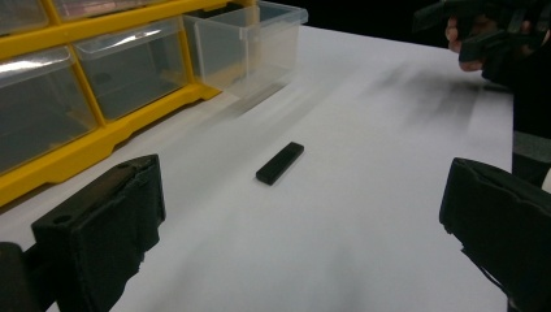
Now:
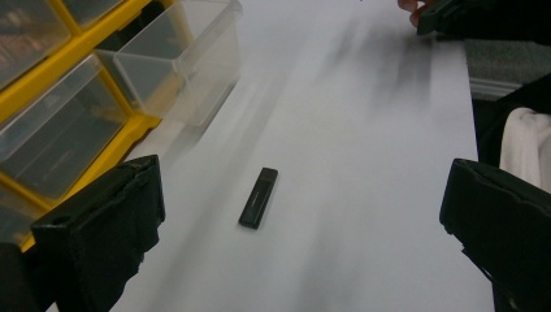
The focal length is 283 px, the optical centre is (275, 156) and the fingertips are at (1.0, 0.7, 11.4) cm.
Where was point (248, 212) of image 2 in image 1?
[266, 168]
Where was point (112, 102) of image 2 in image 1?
[180, 66]
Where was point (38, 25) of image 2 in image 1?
out of view
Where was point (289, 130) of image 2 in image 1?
[323, 124]
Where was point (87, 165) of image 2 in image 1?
[142, 105]
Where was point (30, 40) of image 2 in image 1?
out of view
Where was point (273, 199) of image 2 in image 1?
[293, 167]
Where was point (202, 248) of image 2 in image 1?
[216, 188]
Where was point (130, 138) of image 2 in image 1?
[184, 98]
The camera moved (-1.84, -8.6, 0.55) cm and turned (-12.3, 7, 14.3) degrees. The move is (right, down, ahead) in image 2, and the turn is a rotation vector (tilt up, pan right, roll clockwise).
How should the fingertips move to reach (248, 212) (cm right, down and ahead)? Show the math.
Same point in image 1: (266, 168)
Lens distortion: small
With the camera's turn undone = (266, 168) rotated by (12.3, -7, -14.3) degrees = (227, 113)
Parallax in y = 113 - 212 = -99 px
Pixels from centre = 113 - 156 = -43 px
Depth = (focal length * move down - pixels from centre * move ahead) / parallax = (283 * (-8.6) - (-43) * 0.55) / (-99) = (-2433.8 - (-23.65)) / (-99) = -2410.15 / (-99) = 24.3 cm
Right of the camera = (x - centre x) * depth / focal length = (248 - 275) * 24.3 / 283 = -2.3 cm
Down from the camera = (y - centre y) * depth / focal length = (212 - 156) * 24.3 / 283 = 4.8 cm
Offset = (right, down, depth) - fingertips = (-2.3, 4.8, 24.3) - (1.0, 0.7, 11.4) = (-3.3, 4.1, 12.9) cm
If I closed now, would that point be between the fingertips? no
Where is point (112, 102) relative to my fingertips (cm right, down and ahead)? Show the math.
Same point in image 1: (180, 66)
Lens distortion: small
With the camera's turn undone = (180, 66) rotated by (12.3, -7, -14.3) degrees = (98, 22)
Parallax in y = 22 - 102 = -80 px
Pixels from centre = 22 - 156 = -134 px
Depth = (focal length * move down - pixels from centre * move ahead) / parallax = (283 * (-8.6) - (-134) * 0.55) / (-80) = (-2433.8 - (-73.7)) / (-80) = -2360.1 / (-80) = 29.5 cm
Right of the camera ≈ -17.2 cm
Down from the camera ≈ -5.7 cm
Offset = (right, down, depth) - fingertips = (-17.2, -5.7, 29.5) - (1.0, 0.7, 11.4) = (-18.2, -6.4, 18.1) cm
If I closed now, would that point be between the fingertips? no
